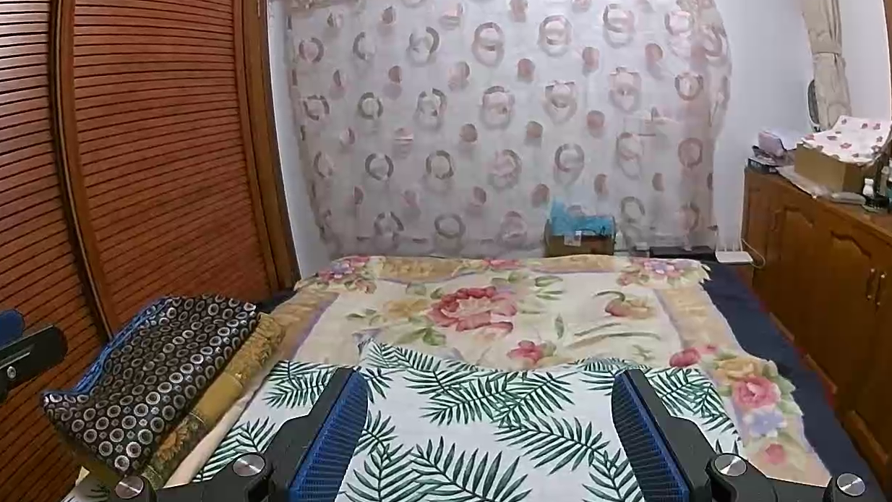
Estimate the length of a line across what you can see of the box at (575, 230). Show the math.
True size ~ 33.7 cm
Edge pixels: (544, 230), (614, 230)
Size in the image = 614 - 544 = 70 px
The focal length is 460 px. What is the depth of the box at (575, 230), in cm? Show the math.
Depth = focal length * true size / size in the image = 460 * 33.7 / 70 = 221.5 cm
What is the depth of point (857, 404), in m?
1.106
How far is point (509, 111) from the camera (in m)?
2.135
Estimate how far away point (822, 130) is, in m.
1.630
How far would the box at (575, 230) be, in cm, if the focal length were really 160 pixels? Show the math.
Depth = focal length * true size / size in the image = 160 * 33.7 / 70 = 77.0 cm
